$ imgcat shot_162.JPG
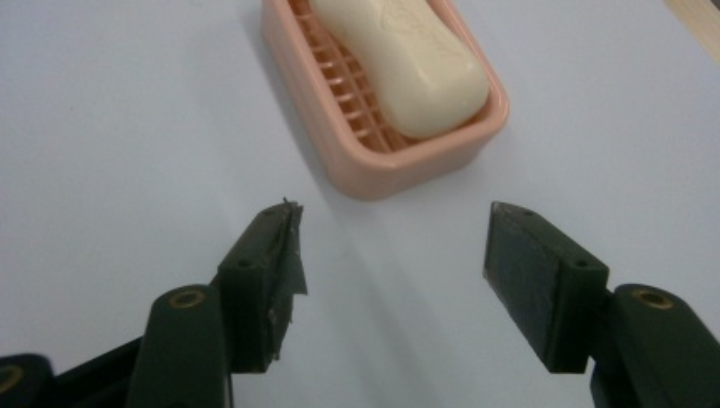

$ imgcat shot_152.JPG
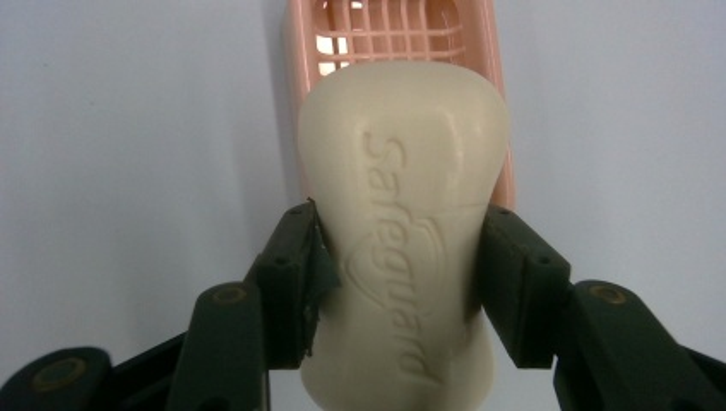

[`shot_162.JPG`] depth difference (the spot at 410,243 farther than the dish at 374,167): 2.4 centimetres
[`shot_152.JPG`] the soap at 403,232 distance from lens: 8.1 centimetres
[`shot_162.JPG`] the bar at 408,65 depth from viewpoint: 14.9 centimetres
